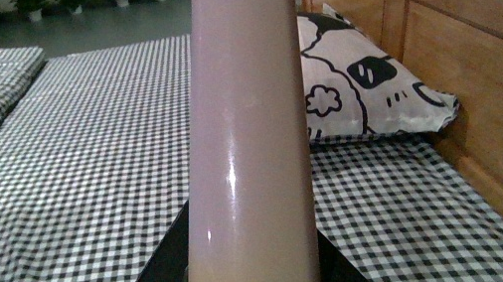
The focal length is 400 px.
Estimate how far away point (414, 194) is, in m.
0.657
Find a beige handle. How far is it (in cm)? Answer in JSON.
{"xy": [248, 126], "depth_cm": 7.9}
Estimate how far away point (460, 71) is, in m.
0.652
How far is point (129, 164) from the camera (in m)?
0.861
